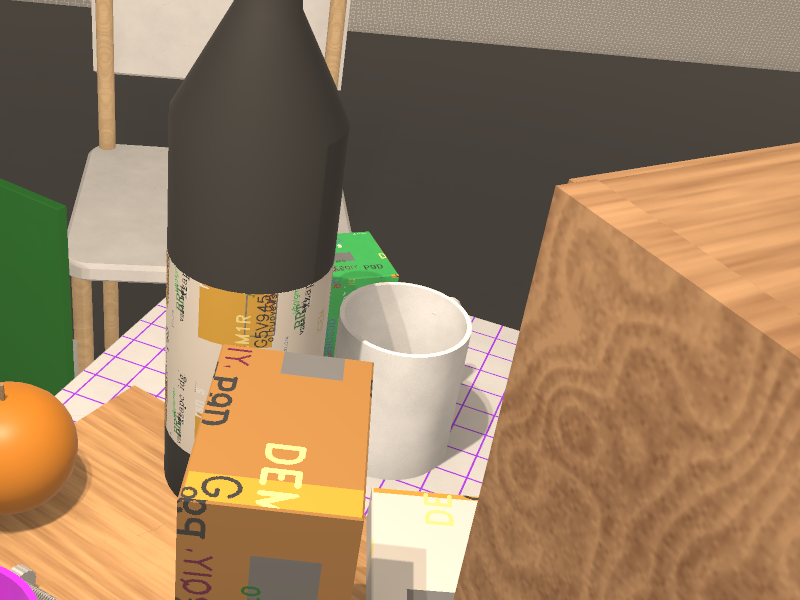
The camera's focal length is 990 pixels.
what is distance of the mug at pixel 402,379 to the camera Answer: Maybe 57.5 cm.
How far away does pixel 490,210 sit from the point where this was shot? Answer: It's roughly 277.3 cm from the lens.
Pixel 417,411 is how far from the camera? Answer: Roughly 59.1 cm from the viewpoint.
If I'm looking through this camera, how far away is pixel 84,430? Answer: Close to 61.5 cm.
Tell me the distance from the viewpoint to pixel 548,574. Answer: Depth: 36.7 cm.
